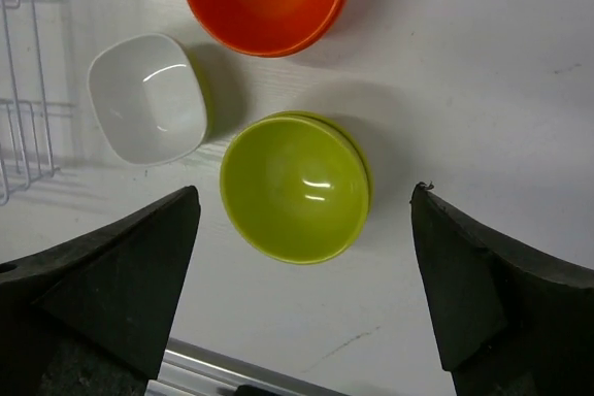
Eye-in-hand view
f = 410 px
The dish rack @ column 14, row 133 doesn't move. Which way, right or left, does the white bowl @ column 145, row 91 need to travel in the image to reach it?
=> left
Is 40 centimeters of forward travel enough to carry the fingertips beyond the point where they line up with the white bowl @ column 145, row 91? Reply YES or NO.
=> YES
